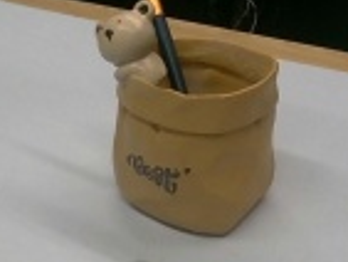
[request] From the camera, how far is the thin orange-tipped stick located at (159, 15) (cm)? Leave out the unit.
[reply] 25.8
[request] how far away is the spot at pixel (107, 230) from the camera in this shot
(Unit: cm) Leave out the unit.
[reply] 27.2
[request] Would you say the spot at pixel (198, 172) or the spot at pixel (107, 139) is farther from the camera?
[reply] spot at pixel (107, 139)
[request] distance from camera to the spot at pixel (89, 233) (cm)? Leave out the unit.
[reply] 27.0
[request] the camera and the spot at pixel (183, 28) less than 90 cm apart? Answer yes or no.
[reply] Yes.
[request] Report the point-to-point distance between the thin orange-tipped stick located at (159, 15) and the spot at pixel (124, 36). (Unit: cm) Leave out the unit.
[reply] 2.7
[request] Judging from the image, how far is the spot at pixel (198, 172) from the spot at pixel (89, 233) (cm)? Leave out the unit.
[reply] 6.7
